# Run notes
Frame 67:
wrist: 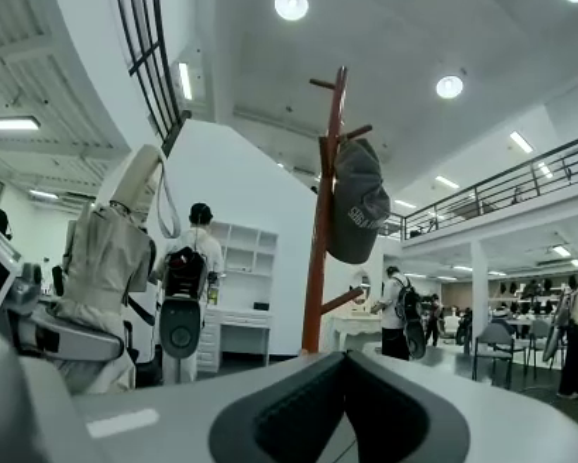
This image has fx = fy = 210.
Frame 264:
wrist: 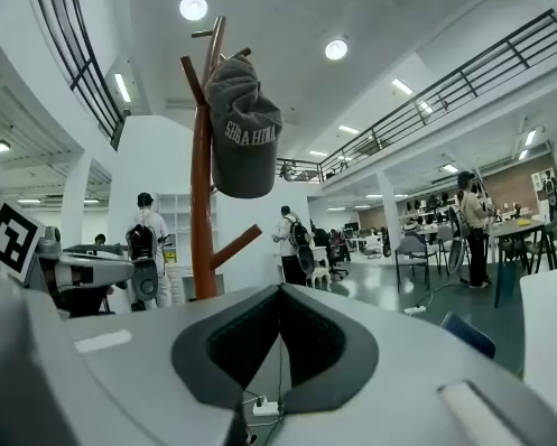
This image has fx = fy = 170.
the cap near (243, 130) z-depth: 0.22 m
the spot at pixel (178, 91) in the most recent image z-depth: 3.81 m
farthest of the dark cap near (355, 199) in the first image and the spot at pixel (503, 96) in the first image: The spot at pixel (503, 96) in the first image
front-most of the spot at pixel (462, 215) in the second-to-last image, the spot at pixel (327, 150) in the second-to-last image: The spot at pixel (327, 150) in the second-to-last image
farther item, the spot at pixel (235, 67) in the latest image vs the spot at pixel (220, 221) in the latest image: The spot at pixel (220, 221) in the latest image
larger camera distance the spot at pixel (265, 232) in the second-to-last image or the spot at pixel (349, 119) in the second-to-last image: The spot at pixel (349, 119) in the second-to-last image
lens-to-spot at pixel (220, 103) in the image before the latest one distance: 5.00 m
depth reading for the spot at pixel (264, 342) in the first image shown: 2.78 m
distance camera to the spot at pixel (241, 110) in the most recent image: 0.20 m
